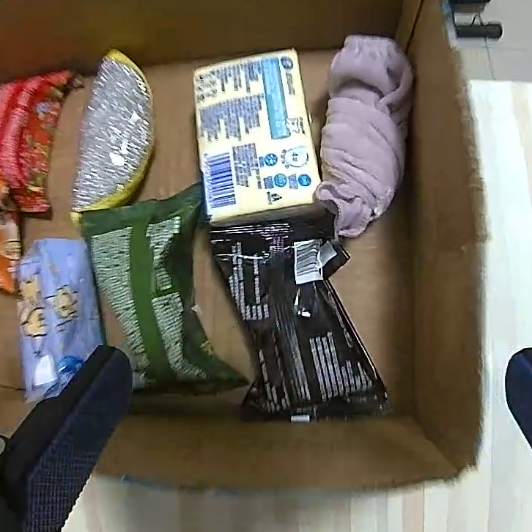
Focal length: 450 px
Hit the pale blue tissue pack located at column 57, row 311 sideways toward the nearest side edge of the frame. Which way is that, left or right?
(A) left
(B) right
A
Bucketing x into two bins where bin 0 is the left half, which does the lilac cloth located at column 369, row 134 fall in, column 0 or column 1?
(A) column 1
(B) column 0
A
Which side edge of the image, right or left, would the pale blue tissue pack located at column 57, row 311 reach if pushed sideways along the longest route out?
(A) left
(B) right
B
If the silver pouch located at column 116, row 134 slid sideways at a constant speed, which way, right or left, would get it out of the photo sooner?
(A) left
(B) right
A
